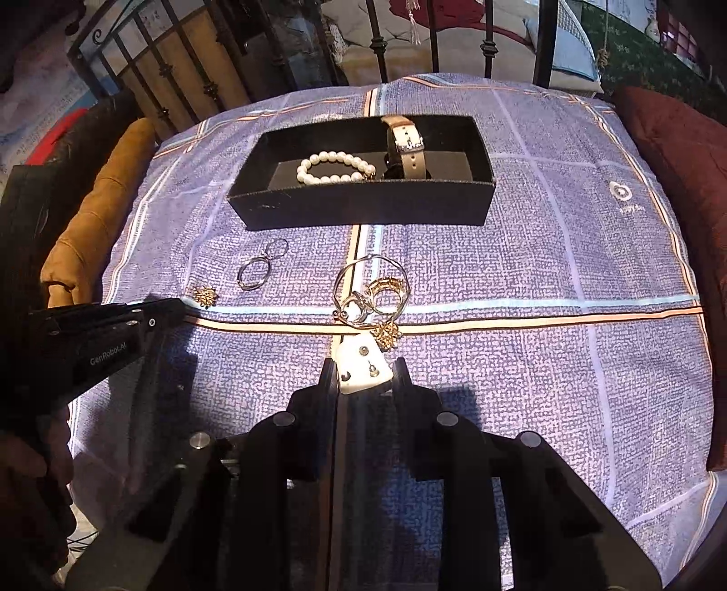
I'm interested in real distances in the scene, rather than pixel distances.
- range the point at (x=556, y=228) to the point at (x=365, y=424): 195 millimeters
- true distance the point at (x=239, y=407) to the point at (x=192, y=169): 322 millimeters
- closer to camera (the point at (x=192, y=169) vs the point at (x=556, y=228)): the point at (x=556, y=228)
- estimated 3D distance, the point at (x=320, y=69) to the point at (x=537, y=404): 1914 millimeters
